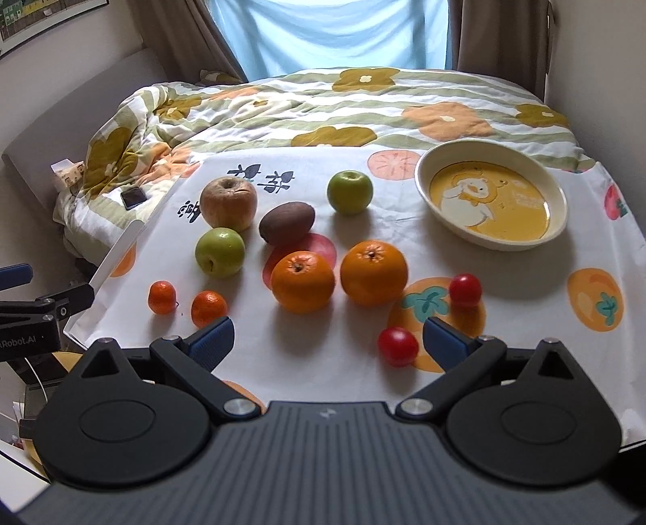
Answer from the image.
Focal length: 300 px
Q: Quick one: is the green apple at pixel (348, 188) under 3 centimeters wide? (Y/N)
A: N
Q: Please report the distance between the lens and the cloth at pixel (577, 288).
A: About 24.1 centimeters from the camera.
